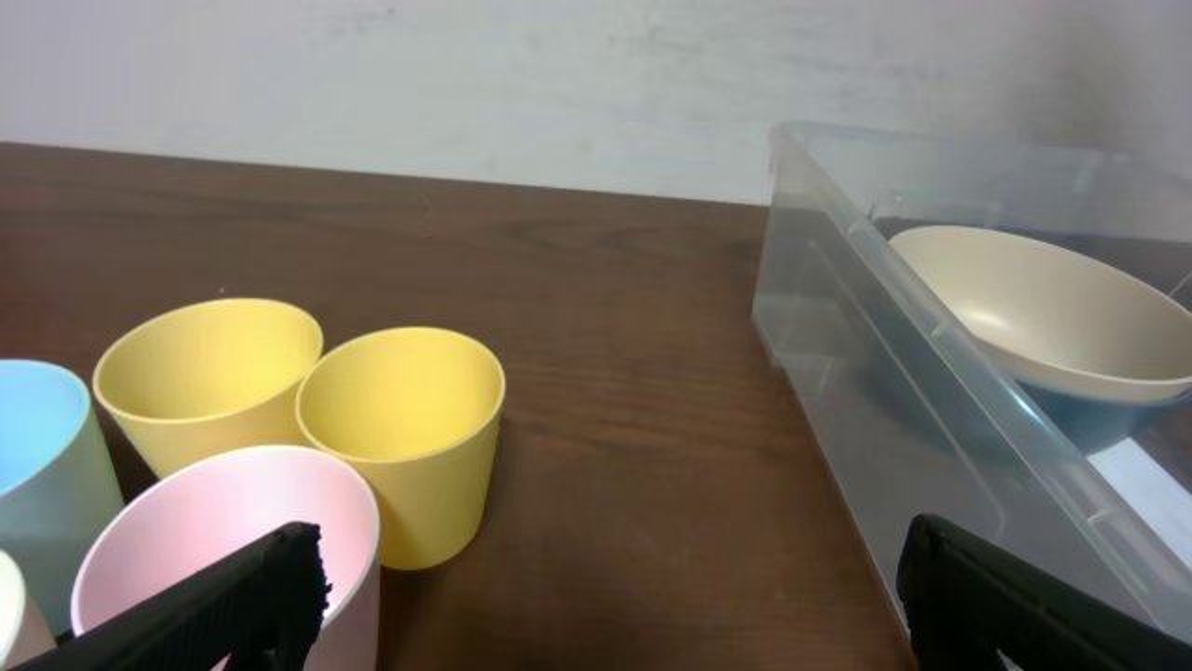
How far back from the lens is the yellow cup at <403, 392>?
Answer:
Roughly 27 centimeters.
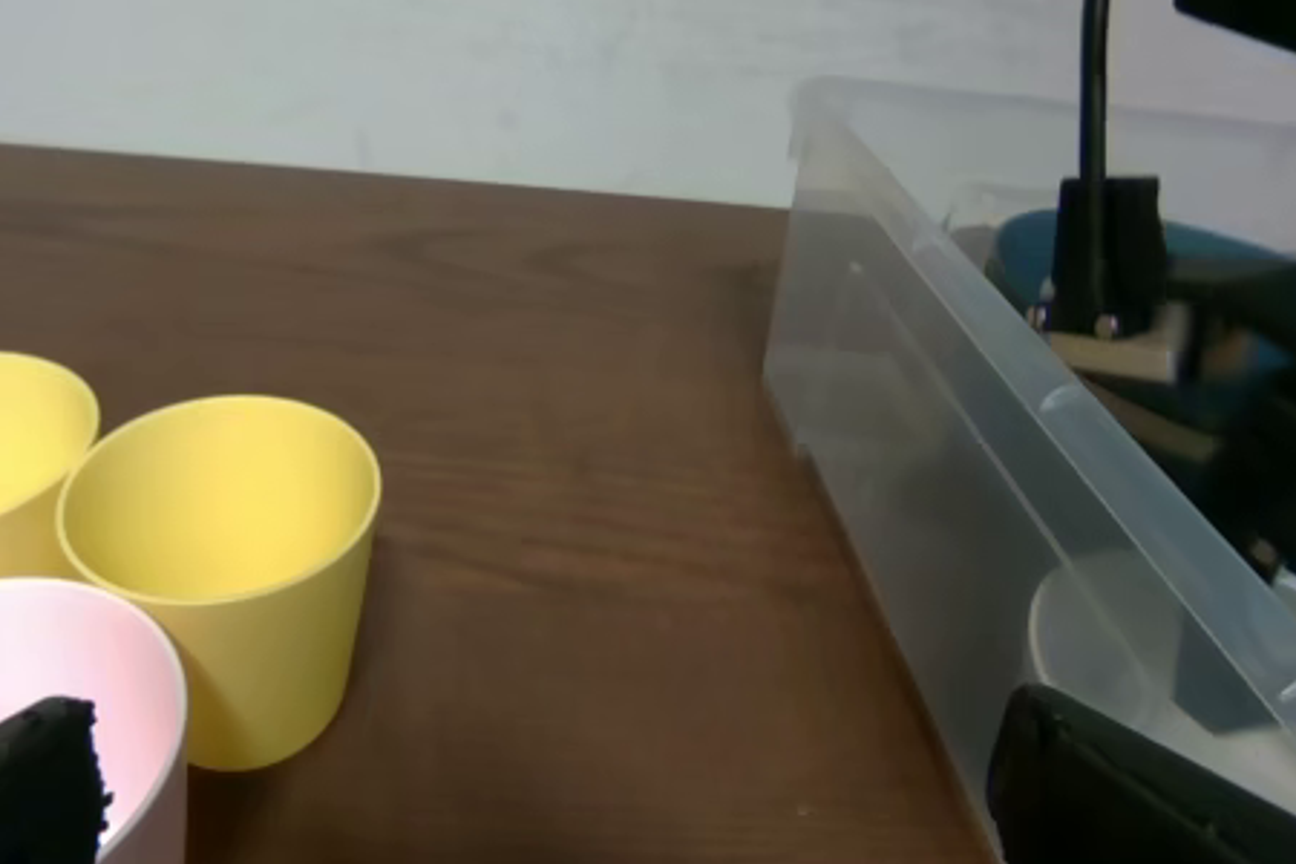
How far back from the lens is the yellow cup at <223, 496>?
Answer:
Roughly 27 centimeters.
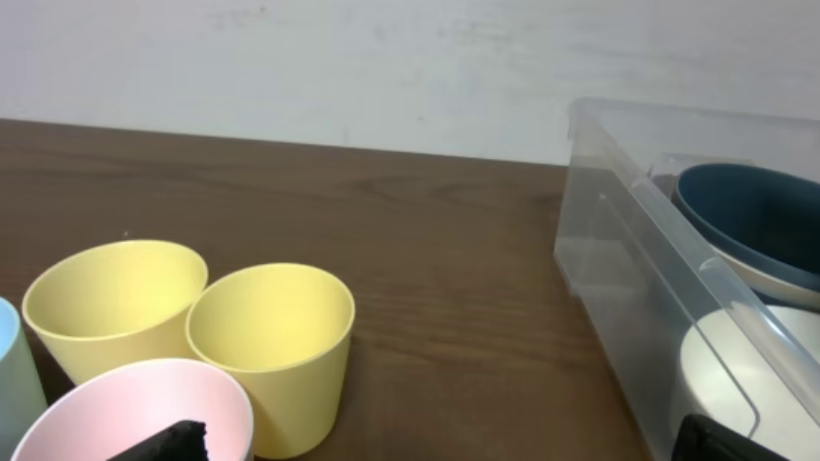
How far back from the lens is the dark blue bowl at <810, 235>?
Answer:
Roughly 40 centimeters.
